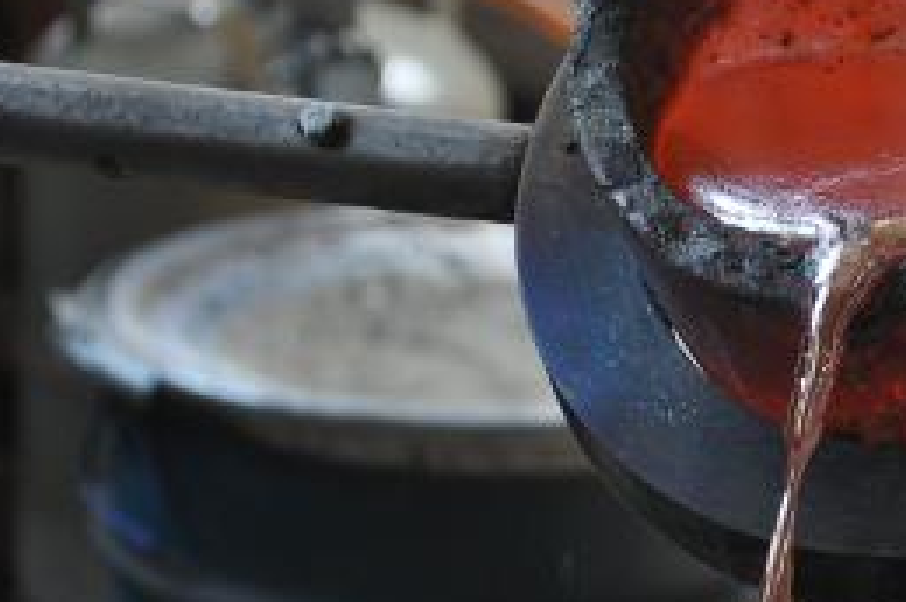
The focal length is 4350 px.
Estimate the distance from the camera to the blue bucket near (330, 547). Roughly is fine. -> approximately 8 ft
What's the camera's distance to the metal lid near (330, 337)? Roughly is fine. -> approximately 8 ft
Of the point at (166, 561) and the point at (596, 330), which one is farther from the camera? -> the point at (166, 561)
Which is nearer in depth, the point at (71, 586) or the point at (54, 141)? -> the point at (54, 141)
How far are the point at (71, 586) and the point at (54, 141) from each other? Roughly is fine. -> approximately 5 ft
